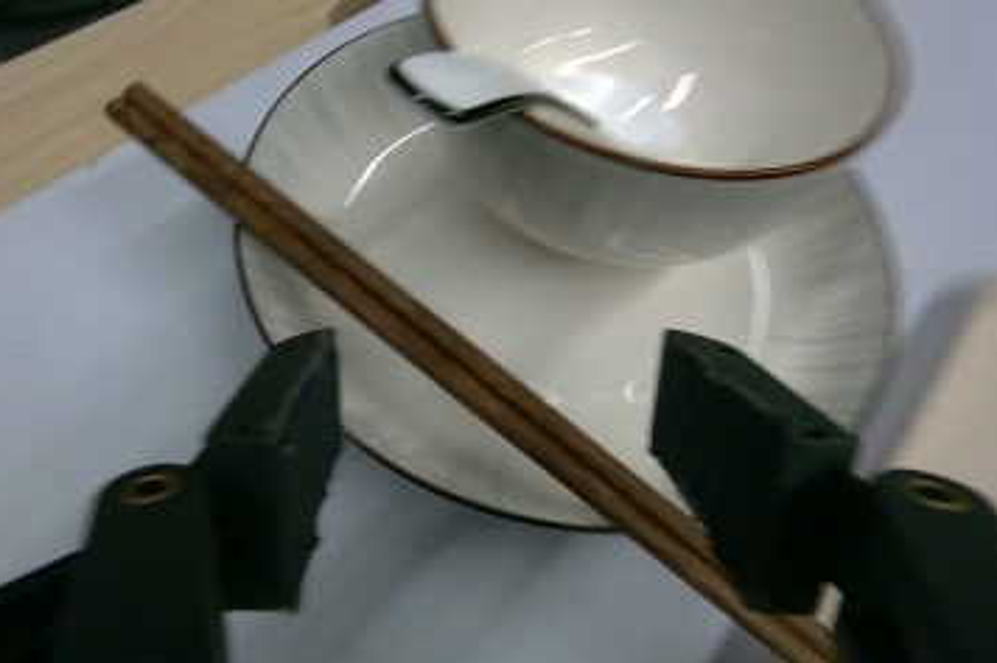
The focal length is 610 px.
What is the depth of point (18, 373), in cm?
16.9
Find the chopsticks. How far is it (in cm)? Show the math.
Pixel: (413, 325)
Opposite edges: (459, 402), (492, 361)
Apparent size = sqrt((492 - 459)**2 + (402 - 361)**2) = 53 px
True size ~ 1.2 cm
Depth = focal length * true size / apparent size = 610 * 1.2 / 53 = 13.8 cm
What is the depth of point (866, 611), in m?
0.063
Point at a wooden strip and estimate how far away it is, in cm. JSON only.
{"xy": [21, 127], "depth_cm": 23.0}
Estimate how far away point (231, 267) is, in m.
0.189
